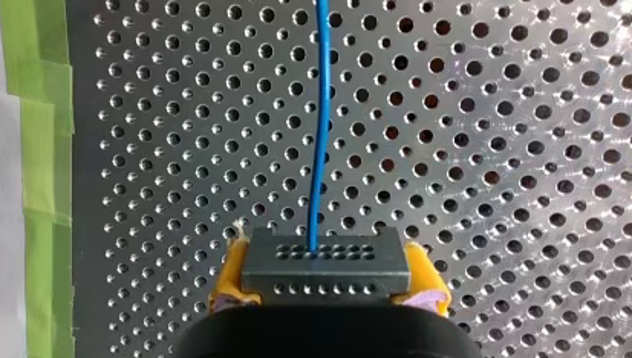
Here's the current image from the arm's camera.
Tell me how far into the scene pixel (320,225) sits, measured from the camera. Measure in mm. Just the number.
300
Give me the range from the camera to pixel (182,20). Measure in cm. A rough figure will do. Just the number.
29
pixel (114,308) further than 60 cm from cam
No.
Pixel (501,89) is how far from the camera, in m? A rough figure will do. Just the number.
0.26
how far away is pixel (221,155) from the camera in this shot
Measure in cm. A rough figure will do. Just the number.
30
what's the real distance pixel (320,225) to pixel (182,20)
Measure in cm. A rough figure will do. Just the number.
15
